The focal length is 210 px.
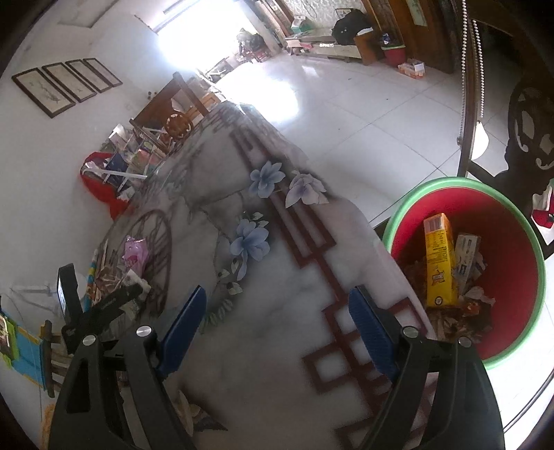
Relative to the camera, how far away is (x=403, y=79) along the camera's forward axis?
4.167 feet

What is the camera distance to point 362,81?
1524mm

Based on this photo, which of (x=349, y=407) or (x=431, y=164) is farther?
(x=431, y=164)

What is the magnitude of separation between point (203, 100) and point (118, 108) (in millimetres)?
1066

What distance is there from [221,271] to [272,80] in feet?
10.595

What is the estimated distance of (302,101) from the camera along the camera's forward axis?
5.981 feet

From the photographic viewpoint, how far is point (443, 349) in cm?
5.6

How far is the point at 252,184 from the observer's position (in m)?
0.293

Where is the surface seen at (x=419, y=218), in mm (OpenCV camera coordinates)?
(204, -22, 256)

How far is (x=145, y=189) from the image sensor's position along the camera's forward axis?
605 millimetres

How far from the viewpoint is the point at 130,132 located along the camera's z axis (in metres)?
1.427

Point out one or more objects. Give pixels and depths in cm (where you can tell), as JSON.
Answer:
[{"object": "red bin", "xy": [512, 277]}, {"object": "white tiled floor", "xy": [346, 104], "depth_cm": 147.2}, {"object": "table", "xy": [306, 288], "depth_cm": 18.6}]

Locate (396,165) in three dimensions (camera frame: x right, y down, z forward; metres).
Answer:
(0.678, -0.388, 1.028)

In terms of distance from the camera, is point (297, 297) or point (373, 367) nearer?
point (373, 367)

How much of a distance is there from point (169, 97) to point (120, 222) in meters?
0.764

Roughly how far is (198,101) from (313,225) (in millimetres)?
1135

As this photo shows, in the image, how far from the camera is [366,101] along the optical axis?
54.22 inches

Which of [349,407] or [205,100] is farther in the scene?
[205,100]
